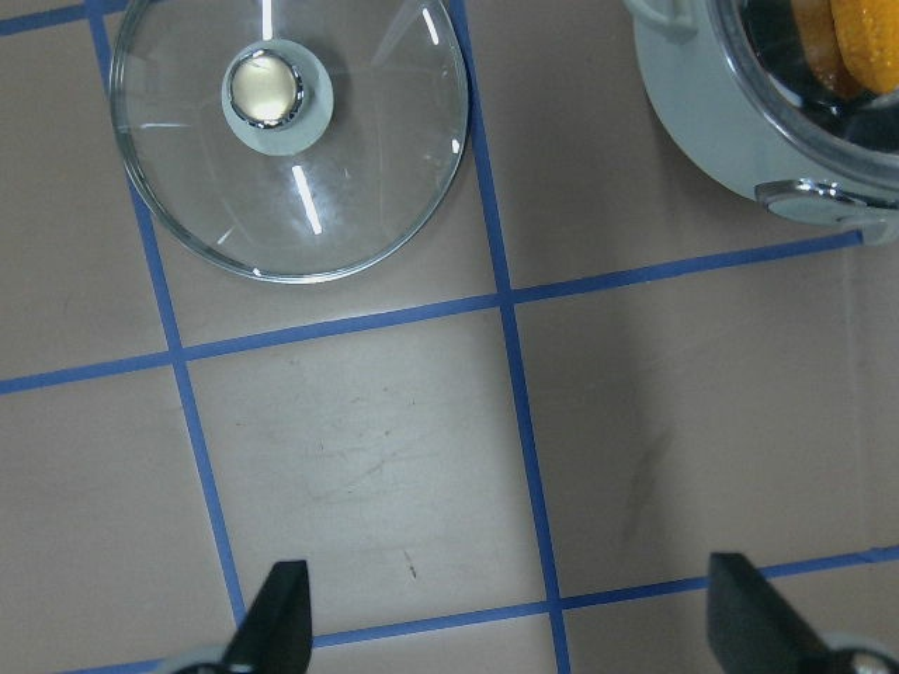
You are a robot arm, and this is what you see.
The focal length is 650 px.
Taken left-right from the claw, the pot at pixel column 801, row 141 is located 15.4 centimetres to the right.
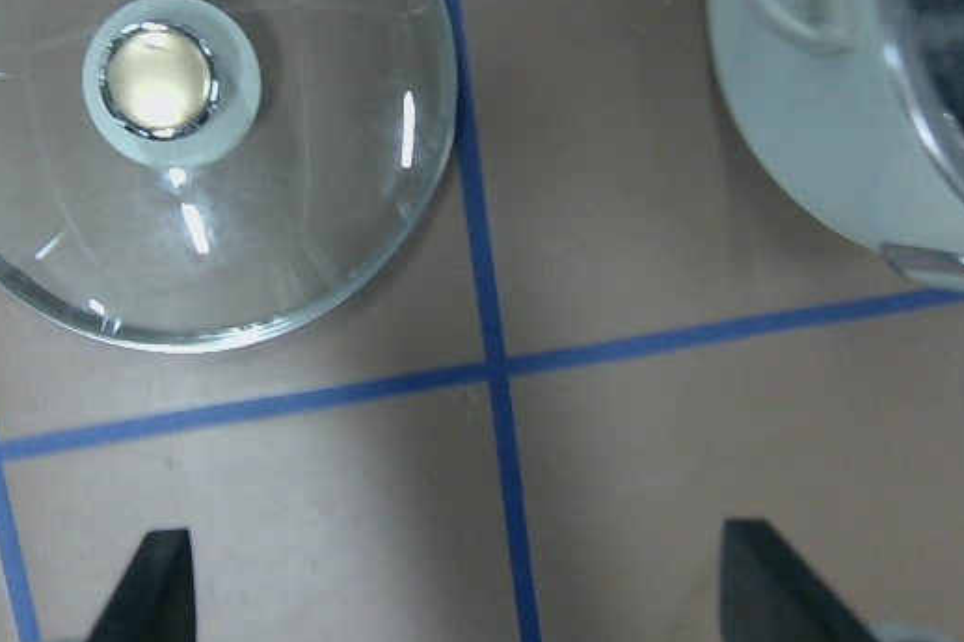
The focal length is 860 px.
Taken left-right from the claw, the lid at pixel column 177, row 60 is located 8.9 centimetres to the left.
